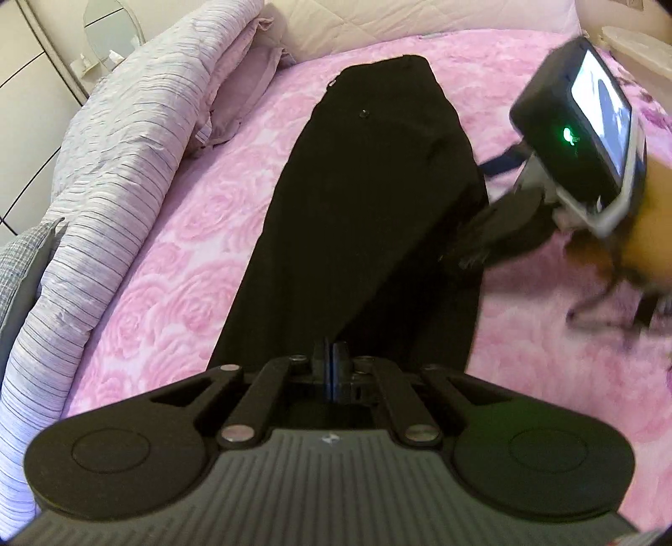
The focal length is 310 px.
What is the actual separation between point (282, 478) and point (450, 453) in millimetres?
34

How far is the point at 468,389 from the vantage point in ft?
0.279

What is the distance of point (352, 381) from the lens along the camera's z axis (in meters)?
0.104

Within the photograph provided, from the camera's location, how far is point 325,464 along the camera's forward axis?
0.054 metres

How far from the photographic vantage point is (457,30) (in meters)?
0.464

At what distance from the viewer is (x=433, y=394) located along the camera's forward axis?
8.5cm

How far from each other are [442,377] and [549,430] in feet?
0.136

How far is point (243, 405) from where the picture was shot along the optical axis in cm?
7.4

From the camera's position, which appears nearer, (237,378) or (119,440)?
(119,440)

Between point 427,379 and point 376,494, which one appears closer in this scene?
point 376,494

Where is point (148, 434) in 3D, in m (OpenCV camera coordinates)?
(-0.043, 0.035, 0.054)

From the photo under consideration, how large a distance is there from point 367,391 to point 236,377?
4.4 cm

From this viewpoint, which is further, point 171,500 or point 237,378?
point 237,378

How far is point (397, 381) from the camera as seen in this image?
3.58 inches

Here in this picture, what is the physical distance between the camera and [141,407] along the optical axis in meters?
0.063

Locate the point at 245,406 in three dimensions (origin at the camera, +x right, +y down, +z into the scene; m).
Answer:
(-0.024, 0.033, 0.074)

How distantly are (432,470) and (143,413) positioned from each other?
0.068 meters

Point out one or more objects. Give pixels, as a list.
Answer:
- lit screen (600, 100)
- small dark button (364, 113)
- cream quilted headboard (420, 21)
- folded grey-and-lilac striped quilt (125, 167)
- pink rose-patterned bedspread (176, 269)
- long black fabric garment (360, 219)
